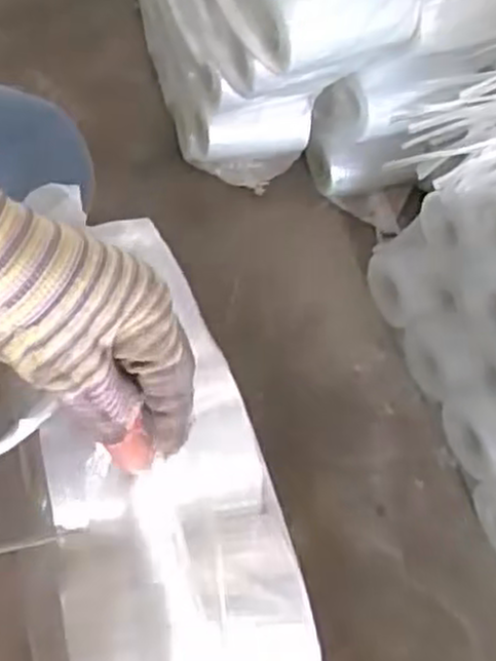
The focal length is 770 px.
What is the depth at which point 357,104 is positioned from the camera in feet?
2.311

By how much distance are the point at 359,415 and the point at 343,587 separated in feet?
0.497

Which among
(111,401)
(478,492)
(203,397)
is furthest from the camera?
(478,492)

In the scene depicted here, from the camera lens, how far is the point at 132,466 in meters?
0.325

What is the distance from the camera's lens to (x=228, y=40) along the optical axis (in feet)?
2.026

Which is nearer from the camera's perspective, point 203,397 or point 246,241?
point 203,397

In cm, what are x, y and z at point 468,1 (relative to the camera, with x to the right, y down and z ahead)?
(16.1, -24.1, 55.9)

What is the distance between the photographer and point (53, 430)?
37.9 cm

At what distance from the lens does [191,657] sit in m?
0.347

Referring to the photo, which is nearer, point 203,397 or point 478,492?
point 203,397

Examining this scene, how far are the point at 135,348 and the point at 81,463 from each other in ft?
0.323

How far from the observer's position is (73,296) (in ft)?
0.932

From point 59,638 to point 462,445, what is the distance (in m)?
0.512

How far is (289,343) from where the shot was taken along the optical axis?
32.56 inches

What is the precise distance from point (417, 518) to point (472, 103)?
0.416 metres

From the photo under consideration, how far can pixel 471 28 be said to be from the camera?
586 millimetres

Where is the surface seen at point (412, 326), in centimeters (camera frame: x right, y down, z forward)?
(15.4, -1.0, 80.3)

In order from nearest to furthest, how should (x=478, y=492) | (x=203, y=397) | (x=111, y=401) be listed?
(x=111, y=401)
(x=203, y=397)
(x=478, y=492)

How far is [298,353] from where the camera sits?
82.6 cm

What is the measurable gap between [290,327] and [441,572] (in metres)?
0.247

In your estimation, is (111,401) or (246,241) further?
(246,241)

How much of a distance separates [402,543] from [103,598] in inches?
18.39

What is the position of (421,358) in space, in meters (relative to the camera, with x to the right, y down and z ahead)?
(0.163, 0.020, 0.811)
